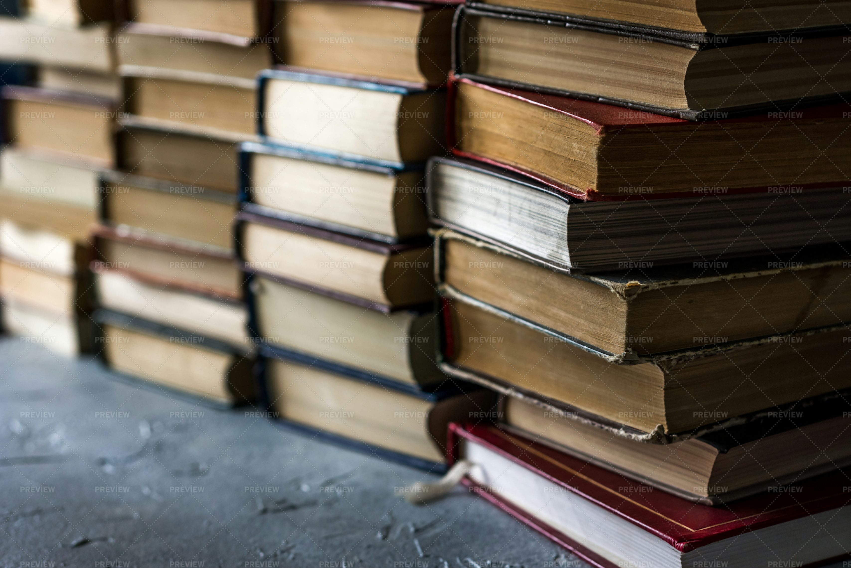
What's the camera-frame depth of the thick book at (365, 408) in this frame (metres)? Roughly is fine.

0.84

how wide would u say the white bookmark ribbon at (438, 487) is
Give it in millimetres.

7

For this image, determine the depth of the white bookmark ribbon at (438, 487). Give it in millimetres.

793

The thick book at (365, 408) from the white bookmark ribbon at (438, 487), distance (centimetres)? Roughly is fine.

7

